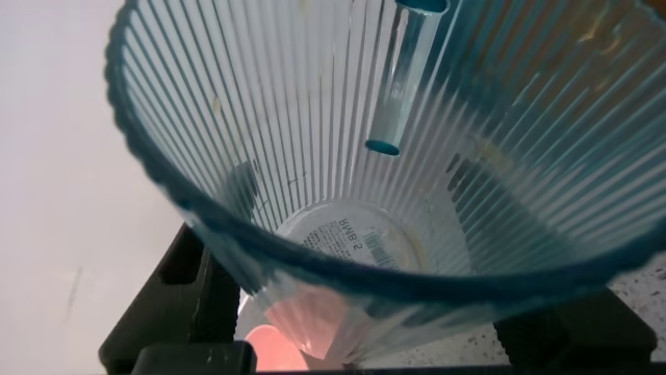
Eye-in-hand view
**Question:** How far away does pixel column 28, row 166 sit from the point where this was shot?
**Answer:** 37 centimeters

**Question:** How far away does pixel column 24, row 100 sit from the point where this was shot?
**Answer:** 36 centimeters

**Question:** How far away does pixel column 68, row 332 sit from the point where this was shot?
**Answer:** 40 centimeters

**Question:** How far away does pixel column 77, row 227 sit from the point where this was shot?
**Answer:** 38 centimeters

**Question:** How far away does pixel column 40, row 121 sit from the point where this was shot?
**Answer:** 36 centimeters

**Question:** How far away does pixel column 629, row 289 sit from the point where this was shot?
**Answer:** 19 centimeters

